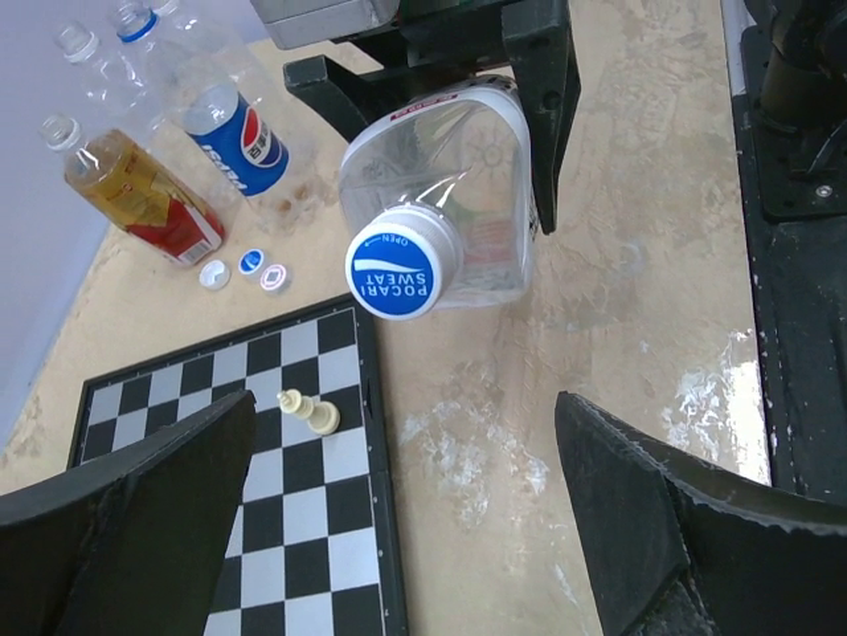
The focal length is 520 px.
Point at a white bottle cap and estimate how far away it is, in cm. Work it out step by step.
Pixel: (404, 259)
Edges: (361, 304), (445, 220)
Size in the image = √((445 - 361)² + (304 - 220)²) = 119 px
Real size ≈ 3.5 cm
Distance from the camera = focal length · real size / size in the image = 520 · 3.5 / 119 = 15.3 cm
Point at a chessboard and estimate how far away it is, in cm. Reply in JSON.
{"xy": [310, 569], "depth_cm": 35.5}
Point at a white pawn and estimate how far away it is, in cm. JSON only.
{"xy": [322, 416], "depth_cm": 38.5}
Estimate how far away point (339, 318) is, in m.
0.442
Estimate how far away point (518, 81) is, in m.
0.202
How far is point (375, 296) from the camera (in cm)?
15.1
